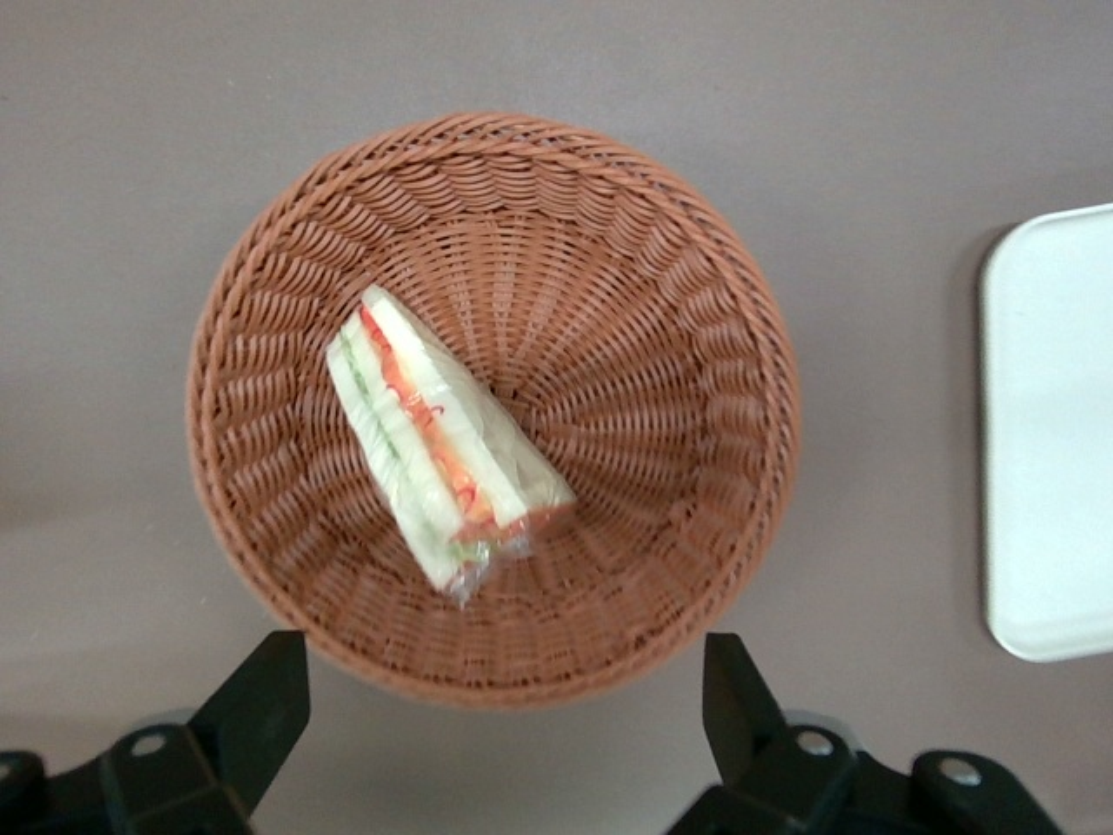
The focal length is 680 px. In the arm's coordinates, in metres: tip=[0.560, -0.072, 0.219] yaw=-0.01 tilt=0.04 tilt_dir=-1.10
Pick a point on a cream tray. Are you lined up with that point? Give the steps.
Cream tray: at (1051, 451)
Spot straight below the gripper: (522, 514)
Gap right in the picture ≈ 0.301 m
Gap up in the picture ≈ -0.011 m, ignoring height (the point only appears above the landing spot because of the viewpoint)
Picture right, in the arm's axes = (cos(yaw), sin(yaw)) = (cos(-0.01), sin(-0.01)) = (1.000, -0.010)
Picture up, in the arm's axes = (-sin(yaw), cos(yaw)) = (0.010, 1.000)
Move = gap right · picture right + gap up · picture up = 0.301 · (1.000, -0.010) + (-0.011) · (0.010, 1.000) = (0.301, -0.014) m
New position = tip + move = (0.560, -0.072) + (0.301, -0.014) = (0.861, -0.086) m
Length of the move = √(0.301² + (-0.014)²) = 0.301 m
Lined up (within 0.02 m)? 0.301 ≥ 0.02, so no
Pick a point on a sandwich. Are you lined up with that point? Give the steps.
Sandwich: at (439, 439)
Spot straight below the gripper: (522, 514)
Gap right in the picture ≈ -0.034 m
Gap up in the picture ≈ 0.025 m
Picture right, in the arm's axes = (cos(yaw), sin(yaw)) = (cos(-0.01), sin(-0.01)) = (1.000, -0.010)
Picture up, in the arm's axes = (-sin(yaw), cos(yaw)) = (0.010, 1.000)
Move = gap right · picture right + gap up · picture up = -0.034 · (1.000, -0.010) + 0.025 · (0.010, 1.000) = (-0.034, 0.025) m
New position = tip + move = (0.560, -0.072) + (-0.034, 0.025) = (0.526, -0.047) m
Length of the move = √((-0.034)² + 0.025²) = 0.042 m
Lined up (within 0.02 m)? 0.042 ≥ 0.02, so no
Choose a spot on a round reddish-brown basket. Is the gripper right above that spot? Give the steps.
Round reddish-brown basket: at (696, 348)
Spot straight below the gripper: (522, 514)
Gap right in the picture ≈ 0.088 m
Gap up in the picture ≈ 0.053 m
Picture right, in the arm's axes = (cos(yaw), sin(yaw)) = (cos(-0.01), sin(-0.01)) = (1.000, -0.010)
Picture up, in the arm's axes = (-sin(yaw), cos(yaw)) = (0.010, 1.000)
Move = gap right · picture right + gap up · picture up = 0.088 · (1.000, -0.010) + 0.053 · (0.010, 1.000) = (0.089, 0.052) m
New position = tip + move = (0.560, -0.072) + (0.089, 0.052) = (0.649, -0.020) m
Length of the move = √(0.089² + 0.052²) = 0.103 m
Lined up (within 0.02 m)? 0.103 ≥ 0.02, so no
